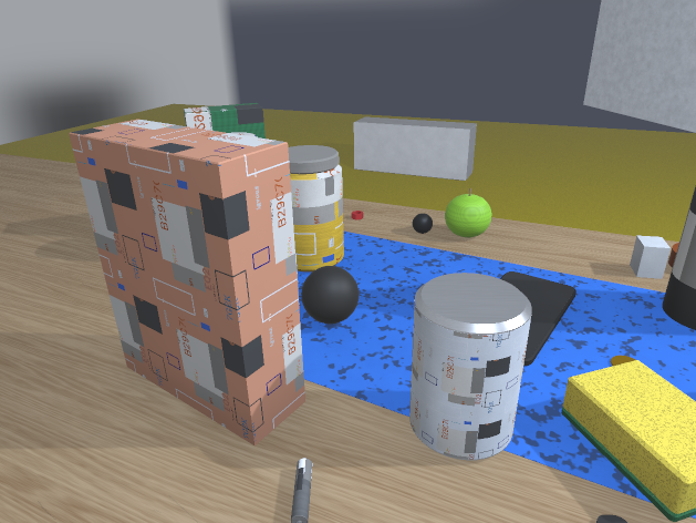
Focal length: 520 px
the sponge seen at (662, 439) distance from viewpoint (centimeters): 32.6
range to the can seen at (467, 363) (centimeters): 31.8
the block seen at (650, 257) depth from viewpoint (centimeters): 57.7
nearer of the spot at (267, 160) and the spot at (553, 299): spot at (267, 160)
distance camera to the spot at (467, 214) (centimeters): 66.3
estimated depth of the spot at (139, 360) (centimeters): 43.3
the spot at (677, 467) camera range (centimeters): 30.7
